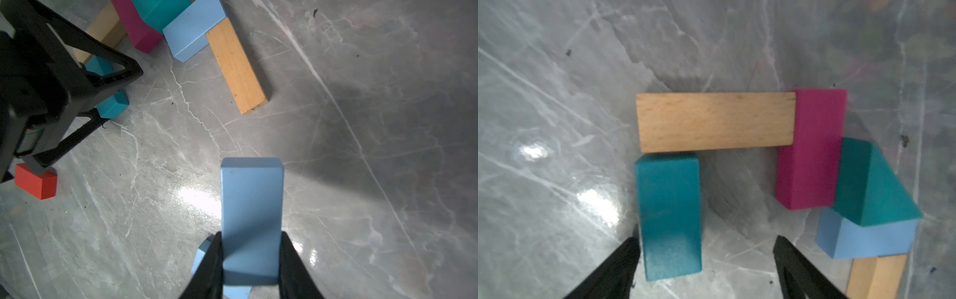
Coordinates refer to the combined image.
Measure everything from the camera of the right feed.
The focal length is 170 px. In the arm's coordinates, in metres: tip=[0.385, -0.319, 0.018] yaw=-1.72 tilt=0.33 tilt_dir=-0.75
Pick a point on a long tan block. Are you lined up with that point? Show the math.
Long tan block: at (716, 121)
Going straight down, the gripper lands at: (709, 238)
Error right in the picture ≈ 0.001 m
Error up in the picture ≈ 0.066 m
Picture right, in the arm's axes = (cos(yaw), sin(yaw)) = (cos(-1.72), sin(-1.72)) = (-0.149, -0.989)
Picture up, in the arm's axes = (-sin(yaw), cos(yaw)) = (0.989, -0.149)
Move = error right × picture right + error up × picture up = 0.001 × (-0.149, -0.989) + 0.066 × (0.989, -0.149) = (0.065, -0.011) m
Goal = tip + move = (0.385, -0.319) + (0.065, -0.011) = (0.450, -0.330) m
Distance to move = √(0.065² + (-0.011)²) = 0.066 m
Lined up (within 0.02 m)? 0.066 ≥ 0.02, so no
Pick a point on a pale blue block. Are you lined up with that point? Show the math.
Pale blue block: at (865, 238)
Going straight down, the gripper lands at: (709, 238)
Error right in the picture ≈ 0.089 m
Error up in the picture ≈ 0.002 m
Picture right, in the arm's axes = (cos(yaw), sin(yaw)) = (cos(-1.72), sin(-1.72)) = (-0.149, -0.989)
Picture up, in the arm's axes = (-sin(yaw), cos(yaw)) = (0.989, -0.149)
Move = error right × picture right + error up × picture up = 0.089 × (-0.149, -0.989) + 0.002 × (0.989, -0.149) = (-0.011, -0.088) m
Goal = tip + move = (0.385, -0.319) + (-0.011, -0.088) = (0.374, -0.407) m
Distance to move = √((-0.011)² + (-0.088)²) = 0.089 m
Lined up (within 0.02 m)? 0.089 ≥ 0.02, so no
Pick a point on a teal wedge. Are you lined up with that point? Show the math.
Teal wedge: at (874, 181)
Going straight down, the gripper lands at: (709, 238)
Error right in the picture ≈ 0.072 m
Error up in the picture ≈ 0.040 m
Picture right, in the arm's axes = (cos(yaw), sin(yaw)) = (cos(-1.72), sin(-1.72)) = (-0.149, -0.989)
Picture up, in the arm's axes = (-sin(yaw), cos(yaw)) = (0.989, -0.149)
Move = error right × picture right + error up × picture up = 0.072 × (-0.149, -0.989) + 0.040 × (0.989, -0.149) = (0.029, -0.077) m
Goal = tip + move = (0.385, -0.319) + (0.029, -0.077) = (0.414, -0.396) m
Distance to move = √(0.029² + (-0.077)²) = 0.082 m
Lined up (within 0.02 m)? 0.082 ≥ 0.02, so no
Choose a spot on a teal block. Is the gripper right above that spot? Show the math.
Teal block: at (668, 214)
Going straight down, the gripper lands at: (709, 238)
Error right in the picture ≈ -0.021 m
Error up in the picture ≈ 0.026 m
Picture right, in the arm's axes = (cos(yaw), sin(yaw)) = (cos(-1.72), sin(-1.72)) = (-0.149, -0.989)
Picture up, in the arm's axes = (-sin(yaw), cos(yaw)) = (0.989, -0.149)
Move = error right × picture right + error up × picture up = -0.021 × (-0.149, -0.989) + 0.026 × (0.989, -0.149) = (0.029, 0.017) m
Goal = tip + move = (0.385, -0.319) + (0.029, 0.017) = (0.414, -0.302) m
Distance to move = √(0.029² + 0.017²) = 0.034 m
Lined up (within 0.02 m)? 0.034 ≥ 0.02, so no
